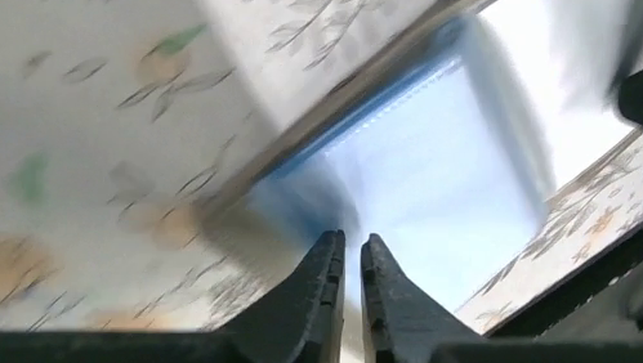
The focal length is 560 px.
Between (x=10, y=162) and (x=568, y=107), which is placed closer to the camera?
(x=10, y=162)

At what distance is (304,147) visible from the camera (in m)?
0.133

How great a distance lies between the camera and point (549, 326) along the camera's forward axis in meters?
0.265

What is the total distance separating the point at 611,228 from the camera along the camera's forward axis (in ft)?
0.786

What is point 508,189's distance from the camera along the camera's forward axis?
167mm

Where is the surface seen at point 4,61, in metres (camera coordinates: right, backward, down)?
(-0.056, -0.101, -0.021)

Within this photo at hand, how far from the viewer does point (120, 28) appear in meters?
0.106

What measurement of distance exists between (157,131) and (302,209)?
4.1cm

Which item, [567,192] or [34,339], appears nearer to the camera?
[34,339]

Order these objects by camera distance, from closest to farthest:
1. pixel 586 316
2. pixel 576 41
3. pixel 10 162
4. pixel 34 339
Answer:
1. pixel 34 339
2. pixel 10 162
3. pixel 576 41
4. pixel 586 316

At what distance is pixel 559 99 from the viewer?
0.170 meters

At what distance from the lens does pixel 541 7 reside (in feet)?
0.470

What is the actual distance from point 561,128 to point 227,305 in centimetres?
12.1

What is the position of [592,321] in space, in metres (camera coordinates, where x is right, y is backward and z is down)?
(0.143, -0.284, 0.074)

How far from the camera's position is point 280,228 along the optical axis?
0.147m

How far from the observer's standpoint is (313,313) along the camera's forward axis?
9.1cm

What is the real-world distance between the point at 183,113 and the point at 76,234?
0.120 ft

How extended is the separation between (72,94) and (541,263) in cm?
19.0

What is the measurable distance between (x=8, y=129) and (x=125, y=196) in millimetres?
28

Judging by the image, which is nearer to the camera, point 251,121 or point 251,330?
point 251,330

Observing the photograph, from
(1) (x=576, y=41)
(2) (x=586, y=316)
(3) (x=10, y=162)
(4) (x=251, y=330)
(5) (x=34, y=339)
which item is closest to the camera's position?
(5) (x=34, y=339)

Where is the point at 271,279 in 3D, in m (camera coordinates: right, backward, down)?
(-0.014, -0.162, 0.028)

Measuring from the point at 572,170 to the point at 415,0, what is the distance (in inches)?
4.18
